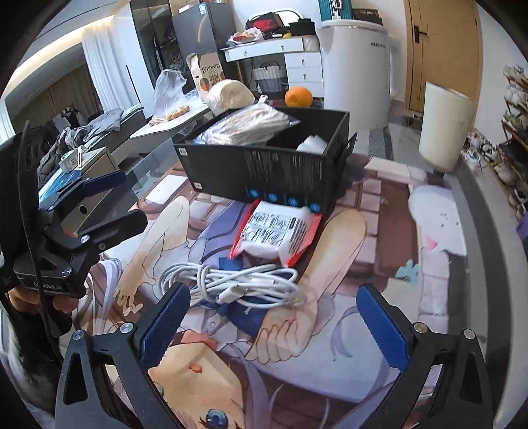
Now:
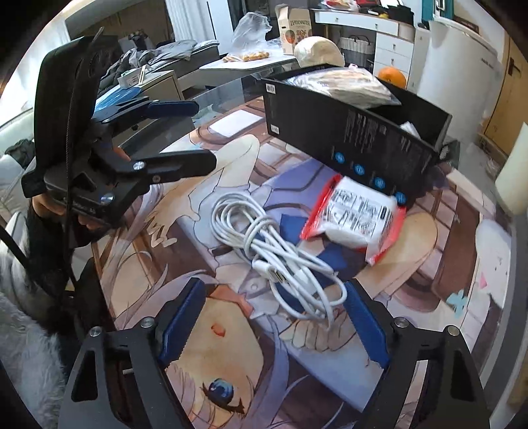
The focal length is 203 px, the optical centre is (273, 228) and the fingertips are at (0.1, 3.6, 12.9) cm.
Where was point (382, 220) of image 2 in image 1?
[291, 229]
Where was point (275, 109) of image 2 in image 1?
[192, 168]
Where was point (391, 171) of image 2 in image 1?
[296, 188]
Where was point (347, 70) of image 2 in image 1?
[246, 110]
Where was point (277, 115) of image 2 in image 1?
[195, 173]
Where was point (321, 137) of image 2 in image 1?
[234, 182]
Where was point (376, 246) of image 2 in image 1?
[287, 252]
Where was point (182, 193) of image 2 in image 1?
[136, 264]
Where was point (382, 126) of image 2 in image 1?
[273, 154]
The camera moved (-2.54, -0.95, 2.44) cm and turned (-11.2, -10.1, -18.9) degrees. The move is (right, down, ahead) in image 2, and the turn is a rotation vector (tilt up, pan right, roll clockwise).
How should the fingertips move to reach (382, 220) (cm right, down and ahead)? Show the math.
Match in image 1: (291, 229)
Lens distortion: too large to triangulate
Depth ≈ 12.6 cm
Right of the camera ≈ 7.5 cm
Down from the camera ≈ -0.6 cm
From the fingertips = (right, down, depth) - fingertips = (7.5, -0.6, 12.6) - (0.1, 3.6, 12.9) = (7.4, -4.2, -0.3) cm
Between the fingers? no
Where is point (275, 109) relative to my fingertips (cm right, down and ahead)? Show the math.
Match in image 1: (192, 168)
Lens distortion: too large to triangulate
Depth ≈ 18.4 cm
Right of the camera ≈ 0.2 cm
Down from the camera ≈ -12.4 cm
From the fingertips = (right, down, depth) - fingertips = (0.2, -12.4, 18.4) - (0.1, 3.6, 12.9) = (0.1, -16.0, 5.5) cm
Between the fingers? no
